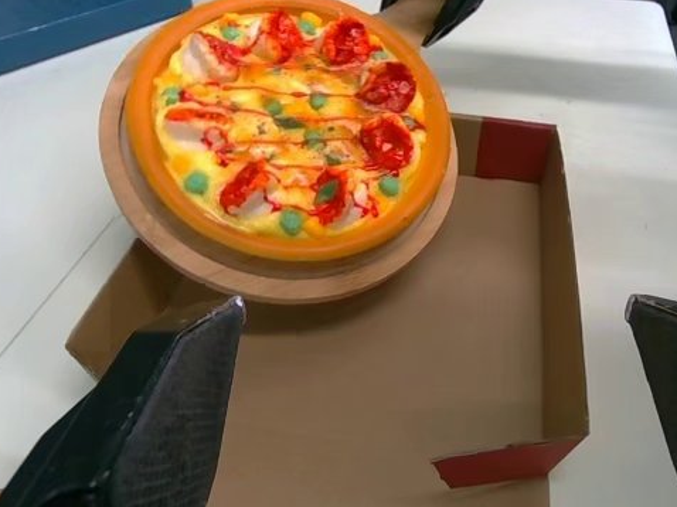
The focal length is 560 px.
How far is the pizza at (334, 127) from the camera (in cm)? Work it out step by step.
Real span ~ 14.7 cm
Endpoints: (155, 144), (442, 117)
Span in pixels = sqrt((442 - 155)**2 + (144 - 117)**2) = 288 px
Depth = focal length * real span / span in pixels = 560 * 14.7 / 288 = 28.6 cm
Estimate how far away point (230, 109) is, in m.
0.28
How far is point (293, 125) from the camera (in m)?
0.28
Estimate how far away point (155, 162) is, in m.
0.25
